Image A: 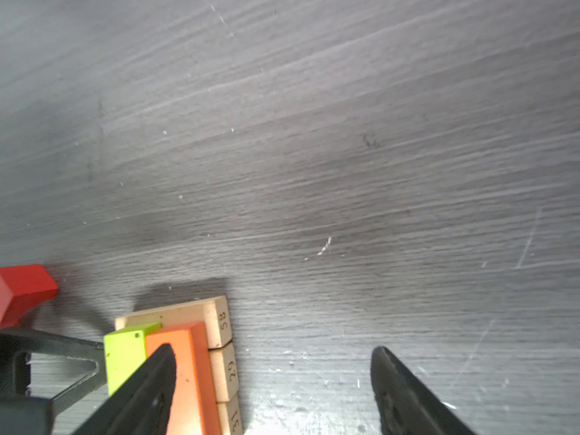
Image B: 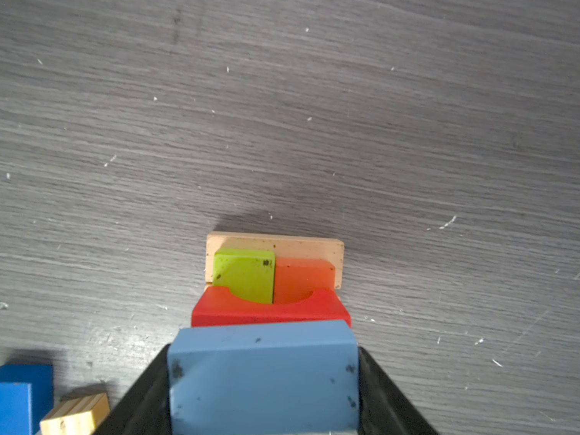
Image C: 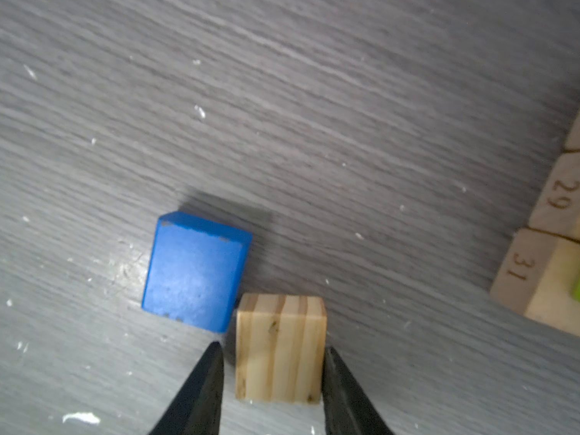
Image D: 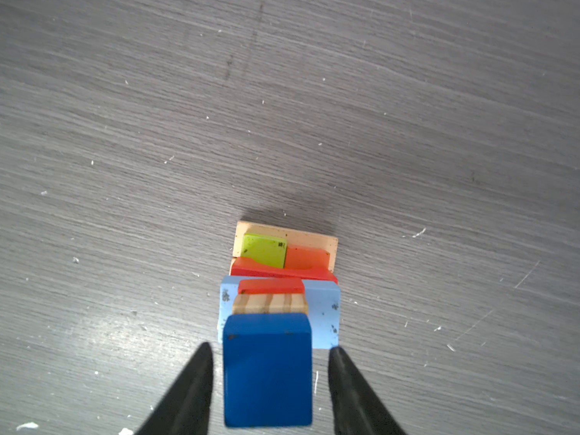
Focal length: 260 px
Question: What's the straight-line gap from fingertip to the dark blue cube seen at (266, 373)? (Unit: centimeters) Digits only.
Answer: 1.3

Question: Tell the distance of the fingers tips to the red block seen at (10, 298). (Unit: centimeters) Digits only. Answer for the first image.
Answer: 20.5

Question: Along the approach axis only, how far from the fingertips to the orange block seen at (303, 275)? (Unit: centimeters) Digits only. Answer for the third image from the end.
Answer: 3.8

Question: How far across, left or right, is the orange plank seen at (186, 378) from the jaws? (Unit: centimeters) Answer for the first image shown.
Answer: left by 2.9

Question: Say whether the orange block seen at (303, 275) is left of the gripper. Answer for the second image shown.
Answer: no

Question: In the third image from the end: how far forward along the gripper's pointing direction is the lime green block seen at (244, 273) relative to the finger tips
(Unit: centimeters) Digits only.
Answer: 3.8

